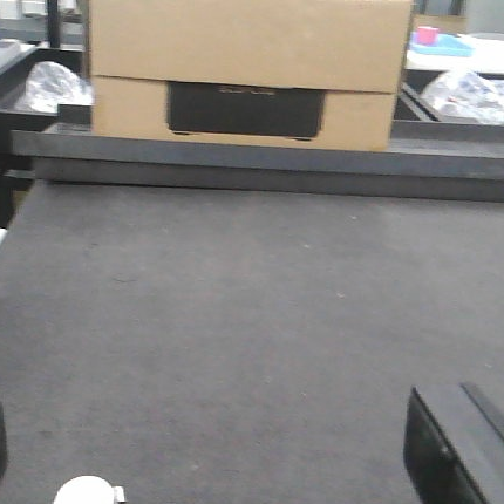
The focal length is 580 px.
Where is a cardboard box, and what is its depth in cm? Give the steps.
Position in the image: (277, 73)
Opposite edges: (93, 75), (399, 75)
Span in pixels = 399 - 93 = 306 px
True span ≈ 45.6 cm
Distance from the camera = focal length · true span / span in pixels = 580 · 45.6 / 306 = 86.4 cm
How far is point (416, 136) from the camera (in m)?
1.125
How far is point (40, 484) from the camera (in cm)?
45.5
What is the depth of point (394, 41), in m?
0.847
